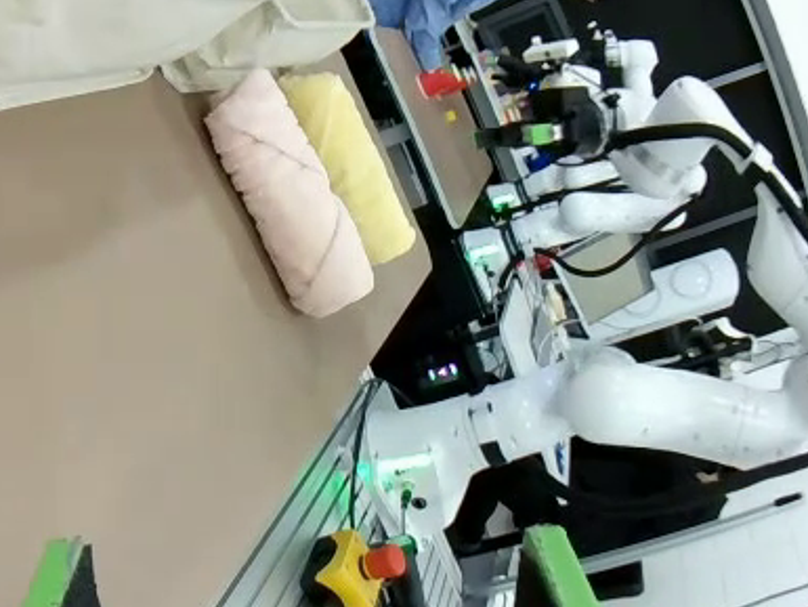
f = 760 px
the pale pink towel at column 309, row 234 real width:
73 millimetres
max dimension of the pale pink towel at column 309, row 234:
205 millimetres
